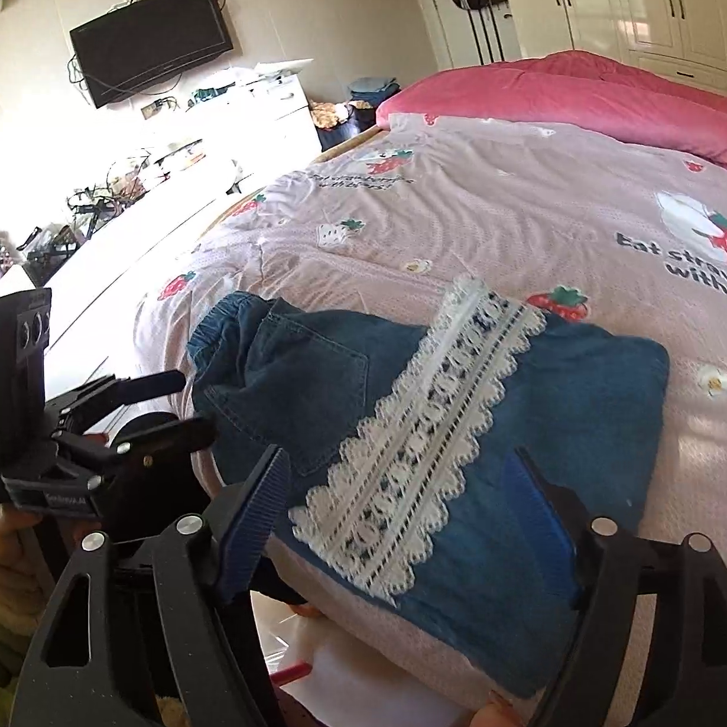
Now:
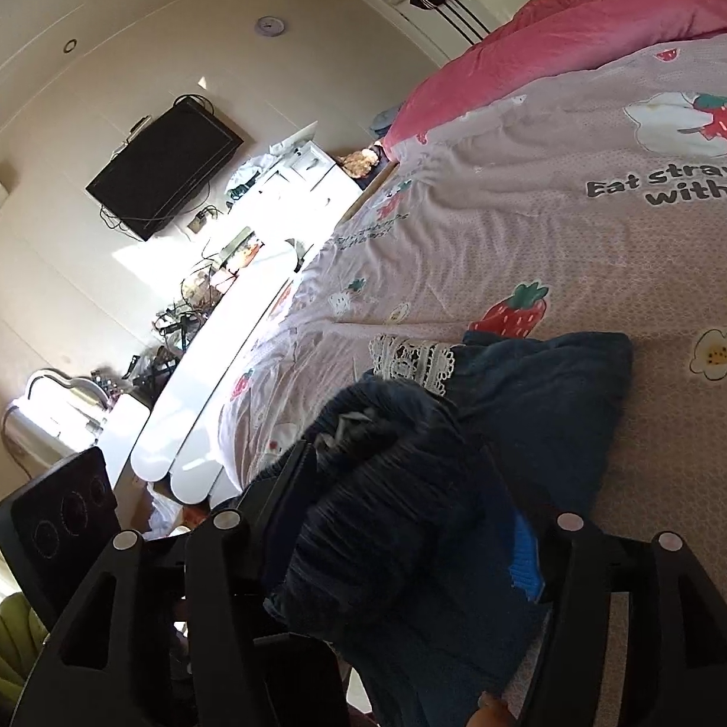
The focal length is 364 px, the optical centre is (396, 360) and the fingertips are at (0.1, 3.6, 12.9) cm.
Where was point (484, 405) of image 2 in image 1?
[567, 364]
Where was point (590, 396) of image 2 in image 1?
[657, 381]
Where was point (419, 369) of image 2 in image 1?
[504, 317]
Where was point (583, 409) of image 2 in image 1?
[653, 388]
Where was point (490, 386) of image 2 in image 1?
[574, 351]
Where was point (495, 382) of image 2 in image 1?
[579, 350]
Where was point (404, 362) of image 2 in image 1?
[495, 305]
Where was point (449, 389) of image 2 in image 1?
[533, 344]
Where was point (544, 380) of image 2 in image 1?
[622, 360]
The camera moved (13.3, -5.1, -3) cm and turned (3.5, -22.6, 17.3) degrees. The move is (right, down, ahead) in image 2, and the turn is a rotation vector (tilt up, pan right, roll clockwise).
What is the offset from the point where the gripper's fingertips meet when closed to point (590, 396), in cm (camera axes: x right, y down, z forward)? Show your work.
Same point in image 1: (657, 381)
Lens distortion: too large to triangulate
Estimated depth ~ 13.6 cm
Right of the camera ~ 8.1 cm
Down from the camera ~ 1.5 cm
From the fingertips = (right, down, depth) - fingertips = (8.1, 1.5, 13.6) - (0.1, 3.6, 12.9) = (8.0, -2.1, 0.7) cm
Between the fingers? no
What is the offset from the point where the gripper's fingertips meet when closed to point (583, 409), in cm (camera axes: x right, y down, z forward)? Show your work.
Same point in image 1: (653, 388)
Lens distortion: too large to triangulate
Estimated depth ~ 13.5 cm
Right of the camera ~ 7.7 cm
Down from the camera ~ 2.0 cm
From the fingertips = (right, down, depth) - fingertips = (7.7, 2.0, 13.5) - (0.1, 3.6, 12.9) = (7.6, -1.6, 0.6) cm
Between the fingers? no
